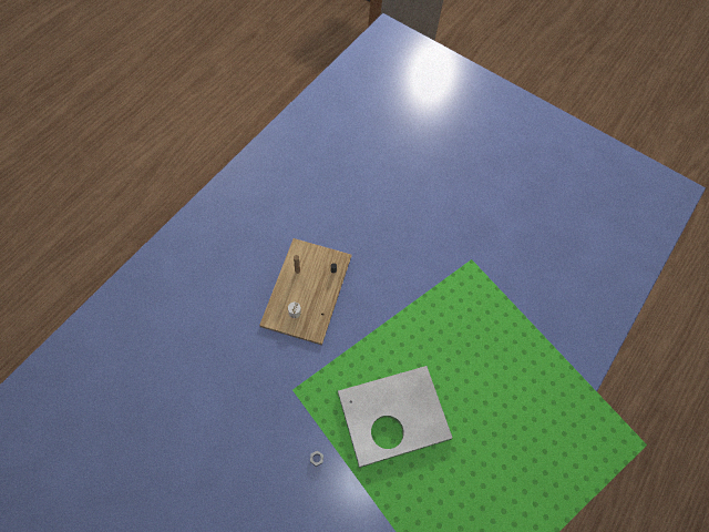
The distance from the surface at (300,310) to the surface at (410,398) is 230 mm.
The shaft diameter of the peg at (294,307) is 21 mm.
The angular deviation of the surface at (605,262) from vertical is 90°.
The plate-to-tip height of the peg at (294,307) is 21 mm.
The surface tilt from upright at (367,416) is 89°.
